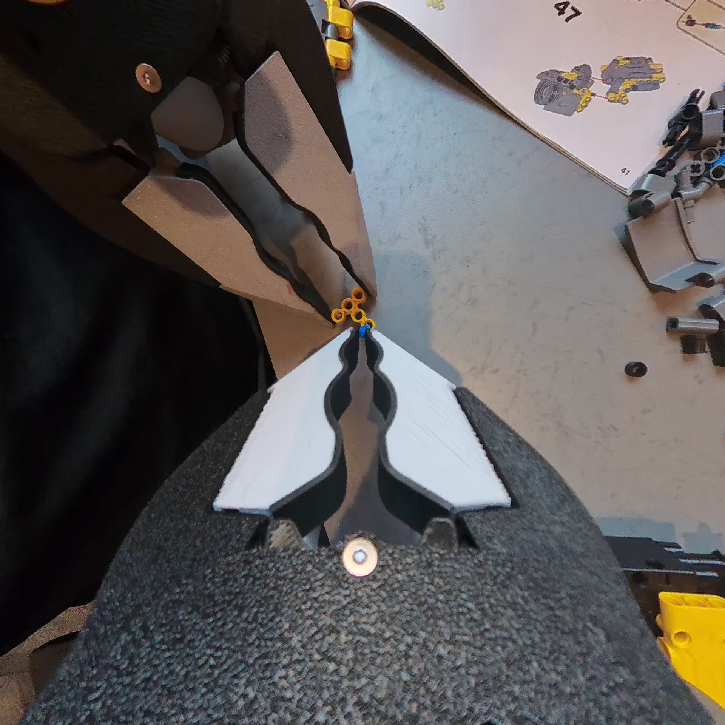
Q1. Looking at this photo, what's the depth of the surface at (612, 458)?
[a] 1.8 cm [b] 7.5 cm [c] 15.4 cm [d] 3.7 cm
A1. c

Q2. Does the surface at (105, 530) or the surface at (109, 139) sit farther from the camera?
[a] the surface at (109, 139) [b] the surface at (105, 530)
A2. b

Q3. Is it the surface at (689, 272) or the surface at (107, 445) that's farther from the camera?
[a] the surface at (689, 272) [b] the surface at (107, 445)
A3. b

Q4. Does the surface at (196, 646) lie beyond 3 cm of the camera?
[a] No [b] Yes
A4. b

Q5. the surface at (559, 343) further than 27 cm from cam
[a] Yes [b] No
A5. b

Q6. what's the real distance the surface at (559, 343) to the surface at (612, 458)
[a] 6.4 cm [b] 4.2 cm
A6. a

